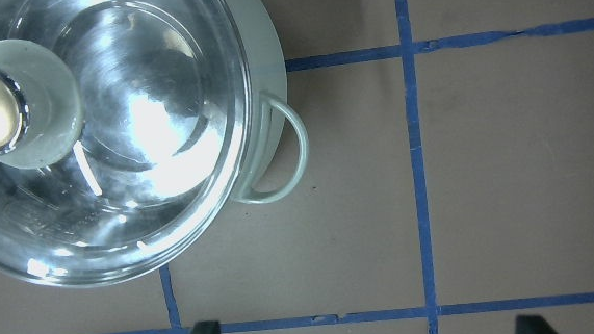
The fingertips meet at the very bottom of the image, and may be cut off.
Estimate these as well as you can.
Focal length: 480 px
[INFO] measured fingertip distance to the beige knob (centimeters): 19.8
